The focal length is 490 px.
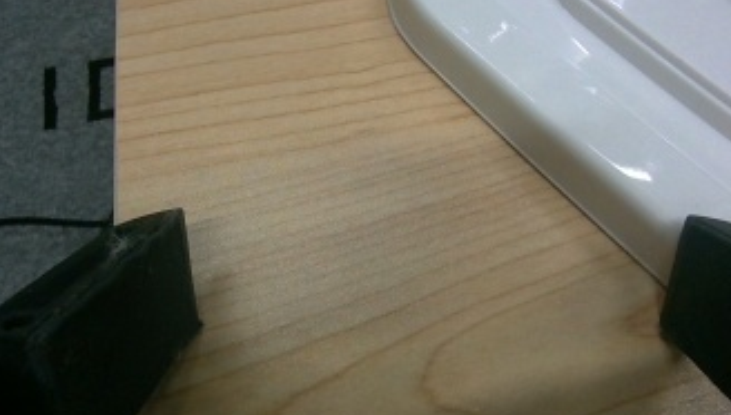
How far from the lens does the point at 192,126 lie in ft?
0.395

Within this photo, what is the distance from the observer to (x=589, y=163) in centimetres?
10.1

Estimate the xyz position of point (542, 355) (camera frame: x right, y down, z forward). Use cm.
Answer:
(3.5, 3.0, 9.4)

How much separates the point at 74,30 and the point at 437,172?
1.125 metres

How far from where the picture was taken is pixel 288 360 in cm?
9.6

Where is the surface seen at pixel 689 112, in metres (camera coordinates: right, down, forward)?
(0.081, -0.024, 0.118)

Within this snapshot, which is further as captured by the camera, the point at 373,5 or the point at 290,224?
the point at 373,5

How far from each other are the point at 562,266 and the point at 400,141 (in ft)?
0.154

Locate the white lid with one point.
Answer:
[625,114]

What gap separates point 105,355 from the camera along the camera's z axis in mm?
63

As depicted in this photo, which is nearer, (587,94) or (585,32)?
(587,94)

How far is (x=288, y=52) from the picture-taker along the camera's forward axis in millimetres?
130

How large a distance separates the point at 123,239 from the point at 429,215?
0.061m

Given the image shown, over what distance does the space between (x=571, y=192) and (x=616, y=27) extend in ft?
0.166

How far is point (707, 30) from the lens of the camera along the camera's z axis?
12.8 centimetres

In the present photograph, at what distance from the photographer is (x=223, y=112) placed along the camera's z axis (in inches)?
4.80

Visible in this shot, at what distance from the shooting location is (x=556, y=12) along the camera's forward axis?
0.129m

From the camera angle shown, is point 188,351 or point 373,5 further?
point 373,5
